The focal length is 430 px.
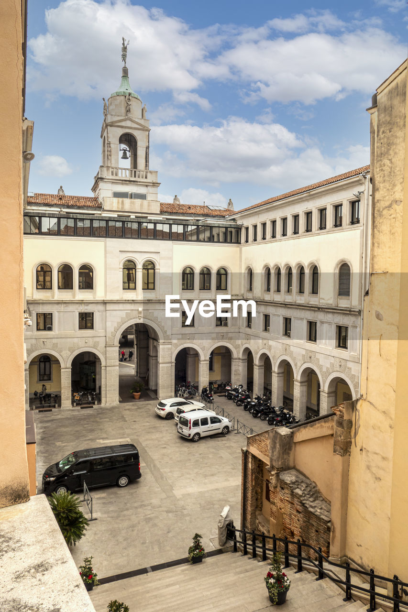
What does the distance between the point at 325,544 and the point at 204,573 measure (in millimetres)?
3334

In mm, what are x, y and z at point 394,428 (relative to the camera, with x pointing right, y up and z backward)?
(3477, -2226, -7773)

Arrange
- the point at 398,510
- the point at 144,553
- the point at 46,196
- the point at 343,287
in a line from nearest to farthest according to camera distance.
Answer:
the point at 398,510, the point at 144,553, the point at 343,287, the point at 46,196

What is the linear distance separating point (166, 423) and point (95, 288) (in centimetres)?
1078

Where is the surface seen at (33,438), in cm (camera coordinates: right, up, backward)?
(-513, -399, -1281)

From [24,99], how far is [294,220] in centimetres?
1968

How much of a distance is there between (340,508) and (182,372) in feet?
93.7

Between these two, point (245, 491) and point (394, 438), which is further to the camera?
point (245, 491)

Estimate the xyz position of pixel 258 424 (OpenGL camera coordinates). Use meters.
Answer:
(3.41, -7.51, -26.95)

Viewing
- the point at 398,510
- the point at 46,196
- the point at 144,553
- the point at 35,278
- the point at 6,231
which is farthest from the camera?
the point at 46,196

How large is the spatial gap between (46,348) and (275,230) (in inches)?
707

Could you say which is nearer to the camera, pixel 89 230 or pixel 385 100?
pixel 385 100

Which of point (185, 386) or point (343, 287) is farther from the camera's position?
point (185, 386)

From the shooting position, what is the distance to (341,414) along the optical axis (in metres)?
9.32

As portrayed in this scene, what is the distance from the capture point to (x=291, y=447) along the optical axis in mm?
11688

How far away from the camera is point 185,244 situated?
1296 inches

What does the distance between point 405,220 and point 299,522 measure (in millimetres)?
7843

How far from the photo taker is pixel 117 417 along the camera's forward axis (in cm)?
2816

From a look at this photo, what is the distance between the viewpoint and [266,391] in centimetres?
3344

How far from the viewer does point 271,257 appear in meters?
30.4

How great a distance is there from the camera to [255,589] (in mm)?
9336

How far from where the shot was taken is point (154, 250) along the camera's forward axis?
3200 cm

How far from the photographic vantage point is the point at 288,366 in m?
33.6
